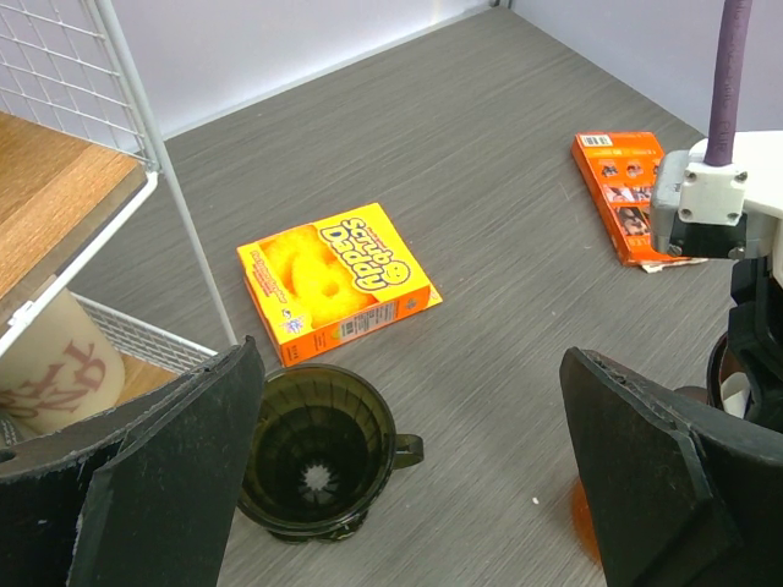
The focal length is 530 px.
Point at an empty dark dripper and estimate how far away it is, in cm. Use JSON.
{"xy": [317, 453], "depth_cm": 38.9}
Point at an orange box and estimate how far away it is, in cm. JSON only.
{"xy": [337, 294], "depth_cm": 43.4}
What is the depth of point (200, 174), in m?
0.542
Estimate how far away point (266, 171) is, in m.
0.554
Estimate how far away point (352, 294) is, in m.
0.435
